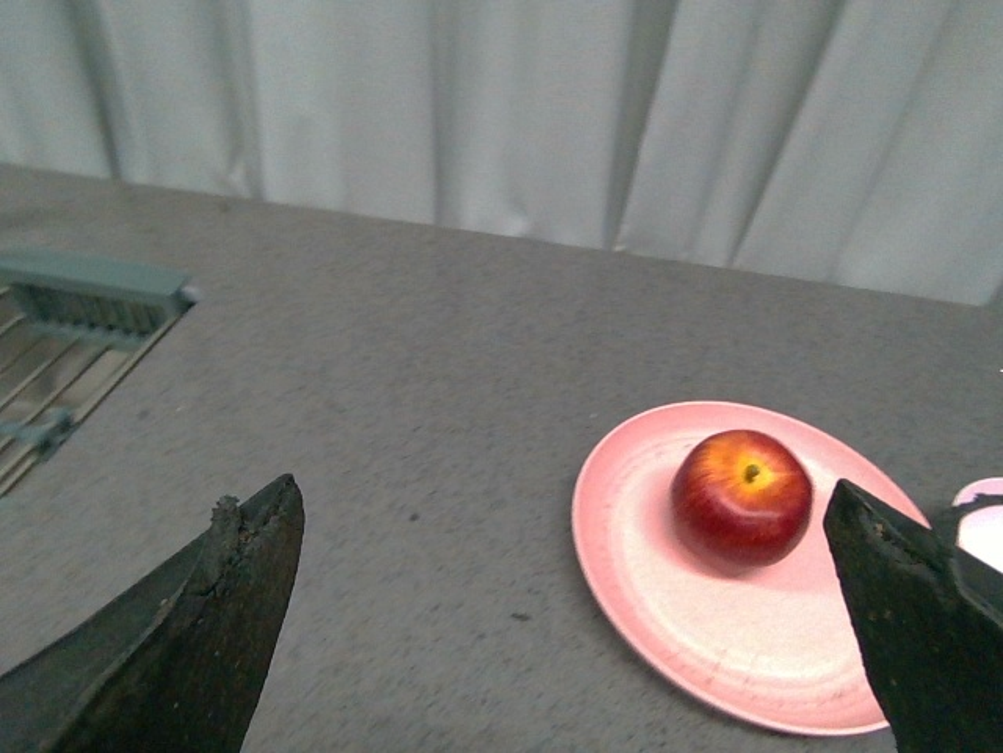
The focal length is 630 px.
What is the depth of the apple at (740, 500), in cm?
36.5
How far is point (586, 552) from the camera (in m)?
0.363
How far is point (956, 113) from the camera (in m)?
0.539
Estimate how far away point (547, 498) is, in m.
0.426
